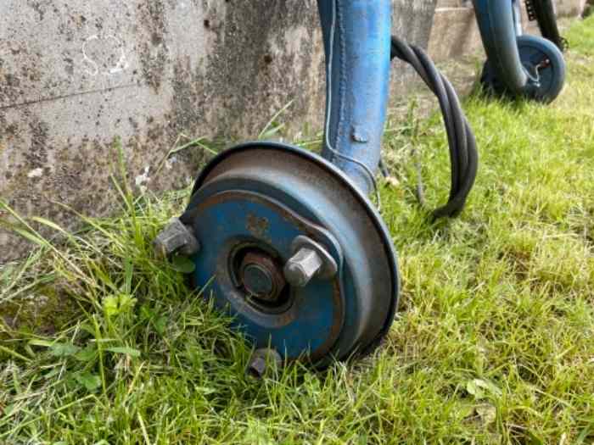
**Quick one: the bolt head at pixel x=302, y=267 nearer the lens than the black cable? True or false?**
True

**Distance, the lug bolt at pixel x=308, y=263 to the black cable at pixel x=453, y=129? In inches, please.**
Approximately 15.1 inches

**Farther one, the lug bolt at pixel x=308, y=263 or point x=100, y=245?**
Point x=100, y=245

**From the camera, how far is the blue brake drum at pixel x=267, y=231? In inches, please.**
Approximately 30.4 inches

